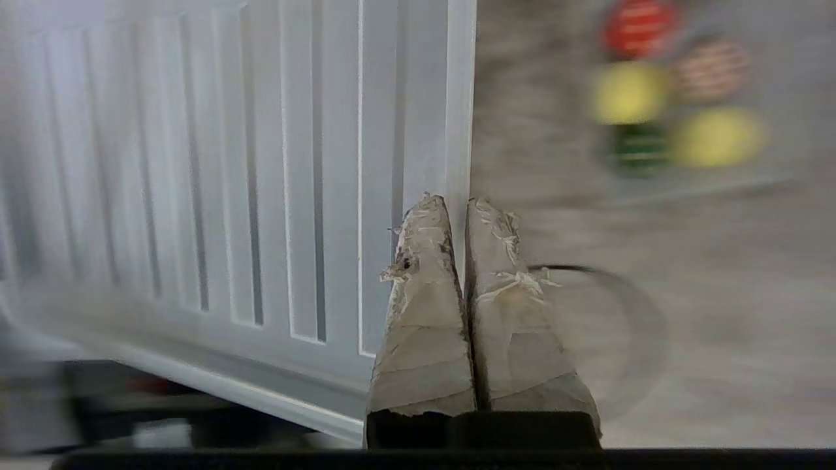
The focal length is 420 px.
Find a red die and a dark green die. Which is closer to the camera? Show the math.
Red die: at (641, 27), depth ≈ 44.4 cm
Dark green die: at (637, 147), depth ≈ 49.9 cm
Comparison: 44.4 < 49.9
Closer to the camera: red die
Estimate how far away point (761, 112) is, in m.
0.467
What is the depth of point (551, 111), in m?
0.499
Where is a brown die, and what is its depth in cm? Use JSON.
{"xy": [712, 68], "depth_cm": 45.1}
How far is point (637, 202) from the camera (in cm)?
52.9
